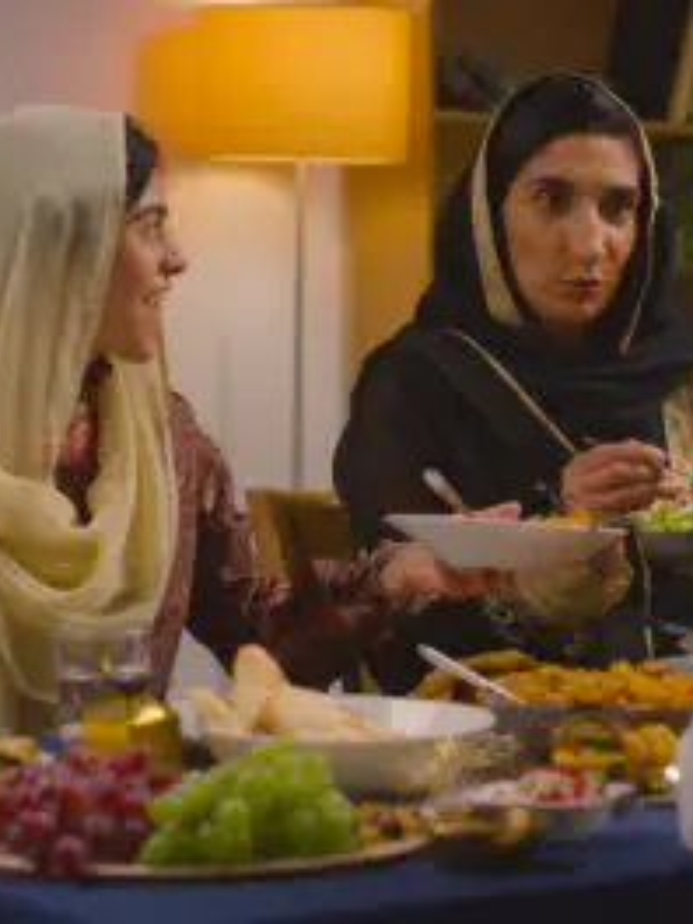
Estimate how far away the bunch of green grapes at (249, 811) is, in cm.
188.4
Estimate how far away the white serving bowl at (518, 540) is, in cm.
253.7
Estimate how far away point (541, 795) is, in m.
1.980
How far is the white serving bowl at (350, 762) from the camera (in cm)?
212.5
